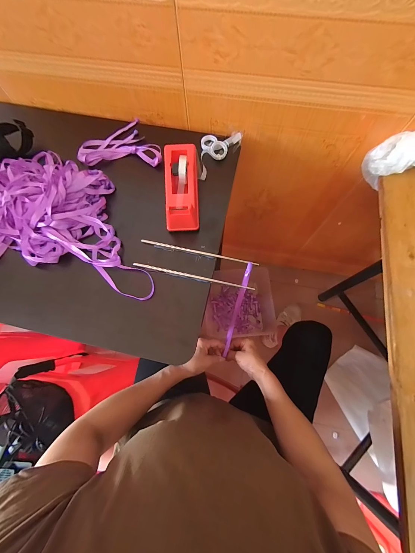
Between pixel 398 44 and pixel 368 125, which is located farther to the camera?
pixel 368 125

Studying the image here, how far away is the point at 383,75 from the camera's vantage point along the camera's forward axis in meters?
0.397

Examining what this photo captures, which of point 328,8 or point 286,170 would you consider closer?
point 328,8

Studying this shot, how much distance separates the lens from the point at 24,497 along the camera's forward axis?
22.6cm

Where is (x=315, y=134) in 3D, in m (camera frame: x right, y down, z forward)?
(0.243, -0.319, 0.517)

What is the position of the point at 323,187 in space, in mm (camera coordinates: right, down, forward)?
(328, -253, 651)

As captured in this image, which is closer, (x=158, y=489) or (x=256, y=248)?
(x=158, y=489)

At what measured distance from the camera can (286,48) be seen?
388mm

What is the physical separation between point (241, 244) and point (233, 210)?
0.257 metres

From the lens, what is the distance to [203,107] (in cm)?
50.6

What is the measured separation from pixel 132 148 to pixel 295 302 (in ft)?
3.173

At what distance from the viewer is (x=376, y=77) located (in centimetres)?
40.2

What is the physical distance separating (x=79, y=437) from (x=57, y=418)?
1.075 feet

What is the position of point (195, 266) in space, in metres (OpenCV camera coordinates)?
(-0.022, -0.019, 0.427)

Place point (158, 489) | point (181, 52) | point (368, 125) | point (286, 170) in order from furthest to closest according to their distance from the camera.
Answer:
point (286, 170) > point (368, 125) > point (181, 52) > point (158, 489)

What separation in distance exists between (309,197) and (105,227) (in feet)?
1.949

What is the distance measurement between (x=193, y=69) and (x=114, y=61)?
0.552ft

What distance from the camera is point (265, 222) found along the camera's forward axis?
0.895m

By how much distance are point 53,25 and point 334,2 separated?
0.482 meters

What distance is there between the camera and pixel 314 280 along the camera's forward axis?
1.265 m

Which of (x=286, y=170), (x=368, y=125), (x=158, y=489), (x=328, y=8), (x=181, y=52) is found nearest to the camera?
(x=158, y=489)

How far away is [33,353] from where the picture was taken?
0.861 m

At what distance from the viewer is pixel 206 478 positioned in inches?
9.77
